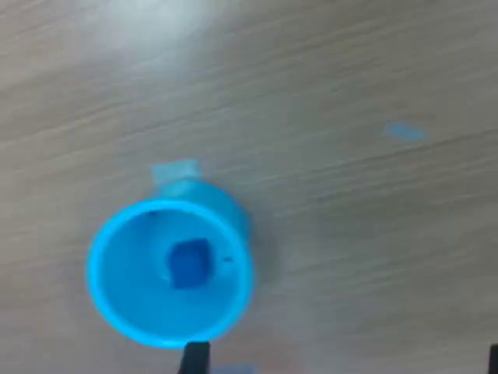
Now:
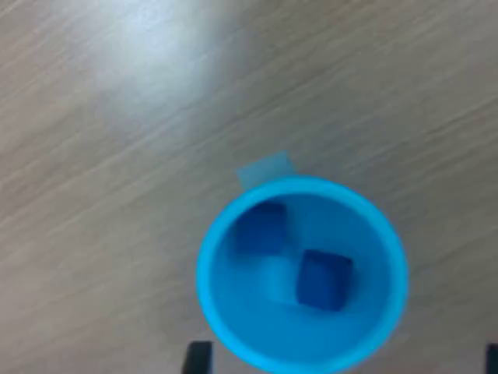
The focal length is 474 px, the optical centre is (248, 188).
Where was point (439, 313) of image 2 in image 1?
[296, 310]
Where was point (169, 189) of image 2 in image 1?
[94, 169]
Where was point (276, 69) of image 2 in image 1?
[203, 91]
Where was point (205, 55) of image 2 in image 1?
[144, 64]
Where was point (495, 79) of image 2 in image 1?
[376, 141]
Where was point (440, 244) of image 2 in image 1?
[307, 258]
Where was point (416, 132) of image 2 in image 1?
[307, 168]
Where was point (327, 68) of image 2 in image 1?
[246, 101]
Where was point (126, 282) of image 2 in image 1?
[44, 237]
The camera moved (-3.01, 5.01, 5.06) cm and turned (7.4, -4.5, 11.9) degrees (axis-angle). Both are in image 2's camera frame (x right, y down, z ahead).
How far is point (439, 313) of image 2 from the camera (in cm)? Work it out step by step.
Match in image 1: (296, 310)
Lens distortion: small
Without the rotation = (296, 310) rotated by (-7.4, 4.5, -11.9) degrees = (369, 362)
Shift in x = 369 - 439 = -70 px
Pixels from centre = 369 - 248 = 121 px
Depth = (focal length × move right - pixels from centre × move ahead) / shift = (474 × (-3.01) - 121 × 5.06) / (-70) = (-1426.74 - 612.26) / (-70) = -2039 / (-70) = 29.1 cm
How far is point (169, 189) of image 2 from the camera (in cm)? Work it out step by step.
Match in image 1: (94, 169)
Lens distortion: small
Without the rotation = (94, 169) rotated by (-7.4, 4.5, -11.9) degrees = (139, 258)
Shift in y = 258 - 189 = 69 px
Pixels from centre = 258 - 188 = 70 px
Depth = (focal length × move down - pixels from centre × move ahead) / shift = (474 × 5.01 - 70 × 5.06) / 69 = (2374.74 - 354.2) / 69 = 2020.54 / 69 = 29.3 cm
